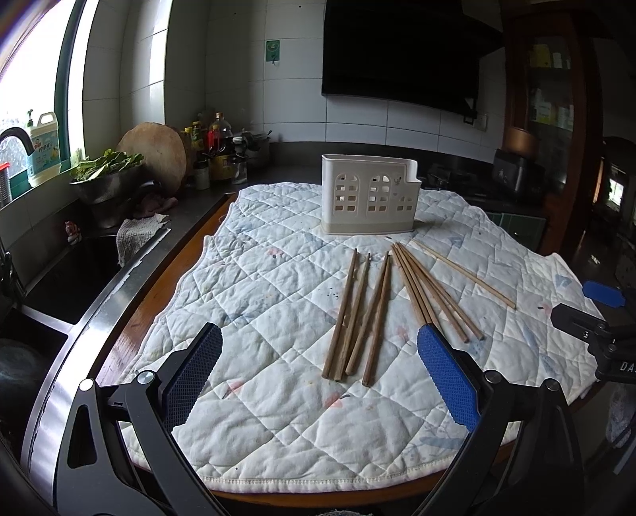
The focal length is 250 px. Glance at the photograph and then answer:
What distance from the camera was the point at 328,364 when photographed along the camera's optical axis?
8.44 inches

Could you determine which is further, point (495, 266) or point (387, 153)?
point (387, 153)

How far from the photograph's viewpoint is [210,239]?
40.6 cm

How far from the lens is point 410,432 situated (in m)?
0.155

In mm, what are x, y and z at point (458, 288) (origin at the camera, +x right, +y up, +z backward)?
(206, -47, -323)

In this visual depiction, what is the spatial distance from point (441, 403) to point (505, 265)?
0.340 meters

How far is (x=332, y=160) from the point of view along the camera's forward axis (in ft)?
1.268

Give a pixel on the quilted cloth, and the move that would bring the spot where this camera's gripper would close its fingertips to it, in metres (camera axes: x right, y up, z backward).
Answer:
(254, 286), offset (-0.089, -0.006, -0.194)

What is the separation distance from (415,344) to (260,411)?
0.564ft

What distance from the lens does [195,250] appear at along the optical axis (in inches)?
16.58

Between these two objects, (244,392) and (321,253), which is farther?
(321,253)

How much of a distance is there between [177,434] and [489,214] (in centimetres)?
115.5

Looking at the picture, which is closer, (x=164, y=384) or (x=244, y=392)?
(x=164, y=384)

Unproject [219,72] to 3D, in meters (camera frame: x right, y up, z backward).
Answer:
(-0.534, 0.969, -0.939)

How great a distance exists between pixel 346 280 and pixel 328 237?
0.450ft

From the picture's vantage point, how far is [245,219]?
51.7cm

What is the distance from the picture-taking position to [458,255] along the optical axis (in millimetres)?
403

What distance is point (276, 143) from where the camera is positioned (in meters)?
1.156
